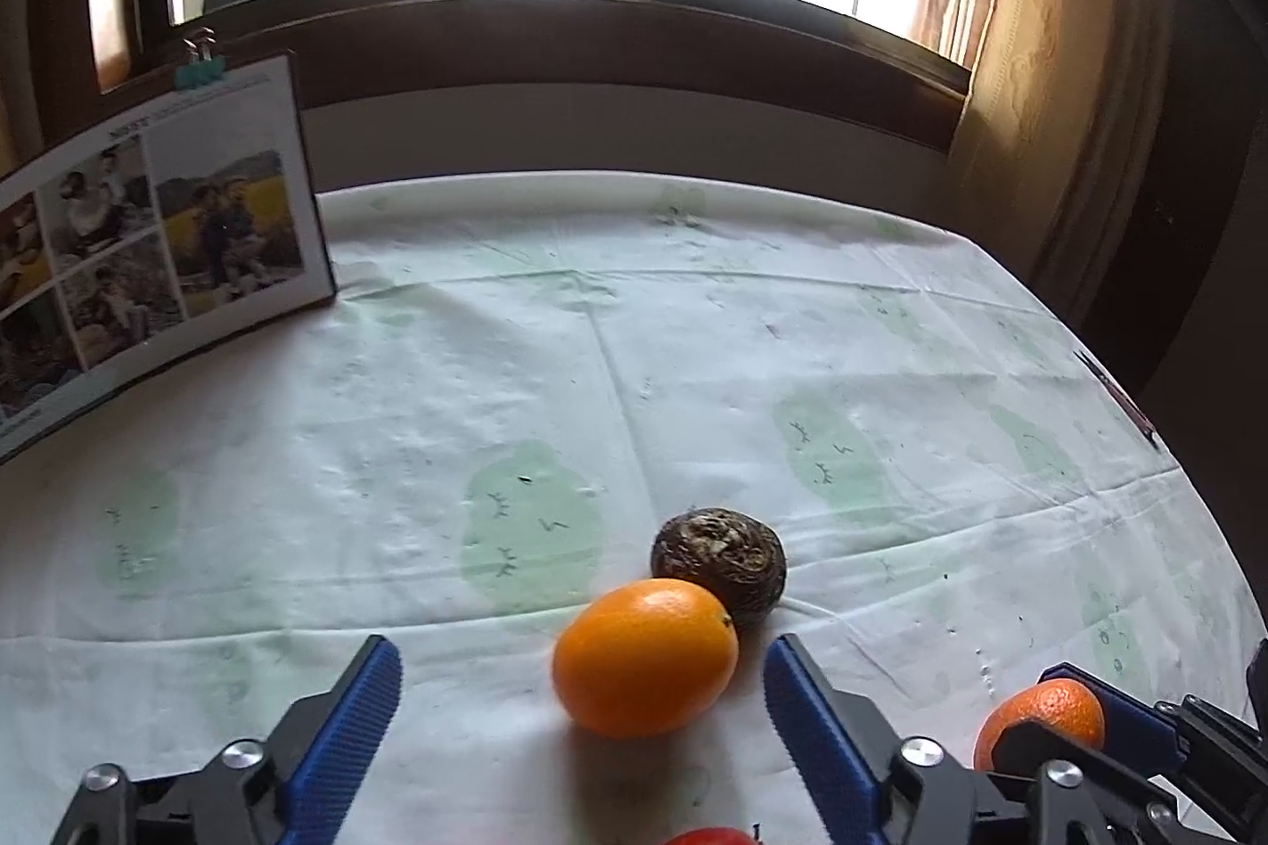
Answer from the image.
Question: What's the distance to the oval orange fruit at pixel 645,660 from the camera position, in cm? Answer in JSON.
Answer: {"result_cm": 11.3}

Question: Report the depth value at the dark wrinkled fruit at pixel 715,547. (in cm) Answer in JSON.
Answer: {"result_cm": 14.4}

Question: Measured side to side, is the oval orange fruit at pixel 645,660 larger than 2cm? Answer in JSON.
Answer: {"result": true}

